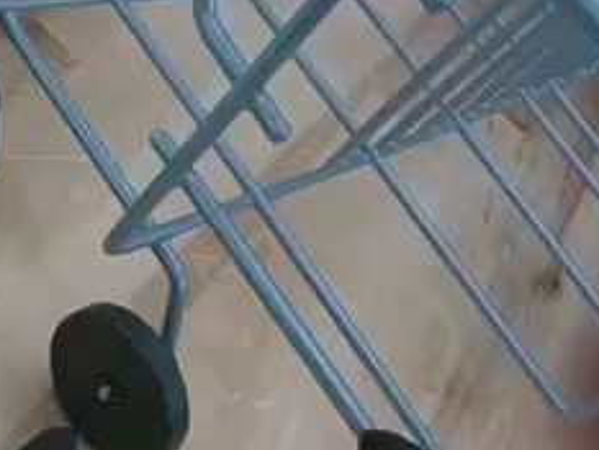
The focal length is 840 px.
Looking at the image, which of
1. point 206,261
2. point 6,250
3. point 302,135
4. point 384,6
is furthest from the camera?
point 384,6

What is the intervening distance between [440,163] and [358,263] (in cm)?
10.4

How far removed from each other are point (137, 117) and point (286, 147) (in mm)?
73

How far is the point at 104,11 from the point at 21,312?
0.152m

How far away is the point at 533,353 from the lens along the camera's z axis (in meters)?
0.389

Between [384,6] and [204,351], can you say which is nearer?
[204,351]

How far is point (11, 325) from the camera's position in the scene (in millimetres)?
228

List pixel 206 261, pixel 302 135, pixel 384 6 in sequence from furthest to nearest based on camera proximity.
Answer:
pixel 384 6 > pixel 302 135 > pixel 206 261

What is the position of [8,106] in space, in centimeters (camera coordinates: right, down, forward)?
(-9.8, -4.1, 27.4)

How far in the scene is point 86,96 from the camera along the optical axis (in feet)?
0.988

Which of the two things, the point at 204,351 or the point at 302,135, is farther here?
the point at 302,135

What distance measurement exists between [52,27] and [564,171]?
0.310 meters

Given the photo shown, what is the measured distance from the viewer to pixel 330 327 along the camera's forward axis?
1.032ft

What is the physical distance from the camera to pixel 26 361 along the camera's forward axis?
225mm

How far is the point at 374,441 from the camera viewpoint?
102 mm

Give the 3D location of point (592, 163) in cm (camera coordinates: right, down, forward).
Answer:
(16.4, -3.3, 53.4)

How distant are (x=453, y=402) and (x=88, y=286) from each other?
0.516 ft

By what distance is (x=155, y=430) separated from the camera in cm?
19.8

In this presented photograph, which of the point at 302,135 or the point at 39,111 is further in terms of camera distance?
the point at 302,135

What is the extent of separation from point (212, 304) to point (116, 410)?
0.273 feet

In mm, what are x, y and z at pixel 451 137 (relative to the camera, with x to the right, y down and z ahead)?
(73, -42, 453)

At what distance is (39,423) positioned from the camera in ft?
0.710

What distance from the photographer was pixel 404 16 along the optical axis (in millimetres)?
496
